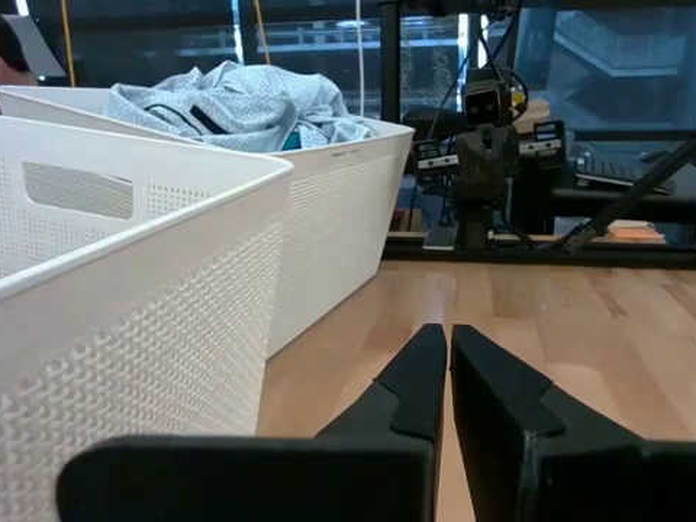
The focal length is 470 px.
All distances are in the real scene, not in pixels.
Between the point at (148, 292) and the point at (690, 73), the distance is 299.4 centimeters.
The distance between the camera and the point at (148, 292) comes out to 14.7 centimeters.
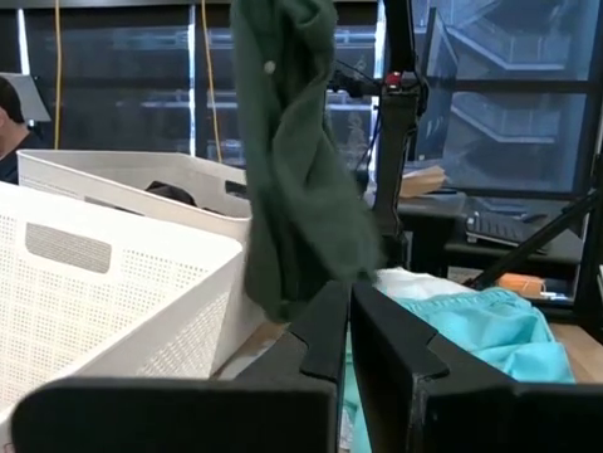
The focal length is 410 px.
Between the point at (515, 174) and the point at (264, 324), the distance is 253.2 centimeters.
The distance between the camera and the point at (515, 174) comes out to 262.4 centimeters.
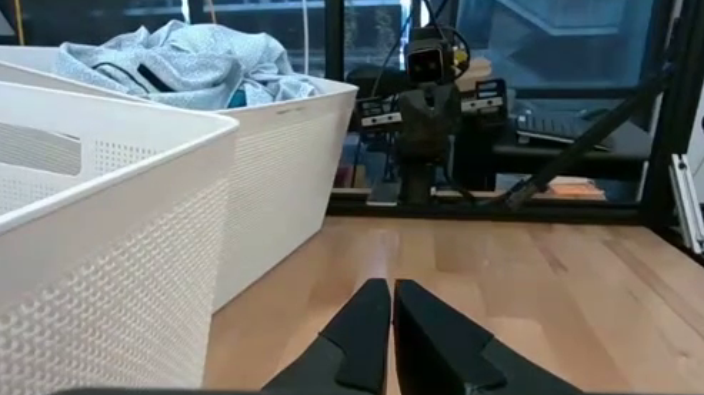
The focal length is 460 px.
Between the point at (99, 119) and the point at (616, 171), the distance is 94.5 centimeters.
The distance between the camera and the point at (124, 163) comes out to 27.8 centimeters.
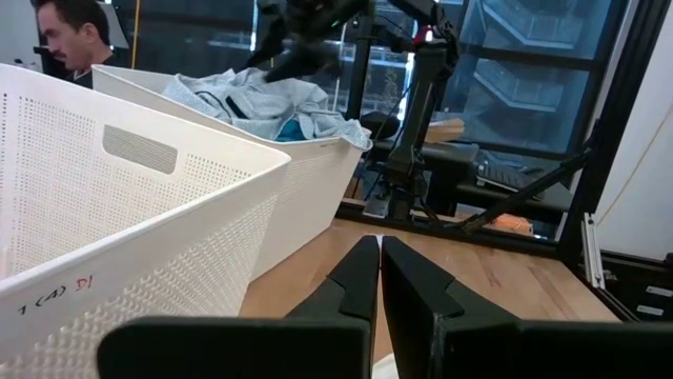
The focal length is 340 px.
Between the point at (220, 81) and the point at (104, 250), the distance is 47.5 centimeters.
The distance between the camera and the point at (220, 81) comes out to 52.0 centimeters.
